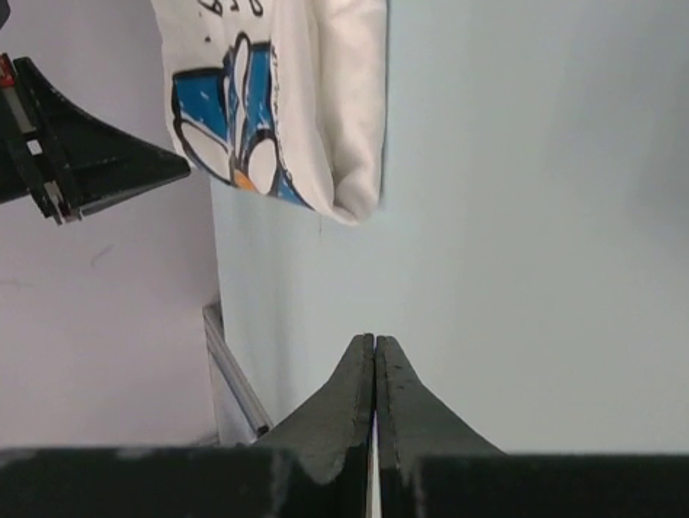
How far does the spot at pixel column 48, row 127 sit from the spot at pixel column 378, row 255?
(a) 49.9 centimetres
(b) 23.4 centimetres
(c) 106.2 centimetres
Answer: (b) 23.4 centimetres
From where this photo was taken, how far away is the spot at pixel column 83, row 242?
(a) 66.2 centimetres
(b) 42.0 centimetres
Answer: (a) 66.2 centimetres
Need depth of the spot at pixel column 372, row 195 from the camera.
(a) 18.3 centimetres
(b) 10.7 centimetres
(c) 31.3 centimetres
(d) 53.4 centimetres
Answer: (c) 31.3 centimetres
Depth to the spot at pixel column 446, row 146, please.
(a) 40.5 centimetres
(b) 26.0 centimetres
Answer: (b) 26.0 centimetres
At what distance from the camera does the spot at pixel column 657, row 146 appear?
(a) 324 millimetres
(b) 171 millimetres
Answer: (b) 171 millimetres
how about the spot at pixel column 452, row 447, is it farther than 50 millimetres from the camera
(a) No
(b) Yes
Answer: (b) Yes
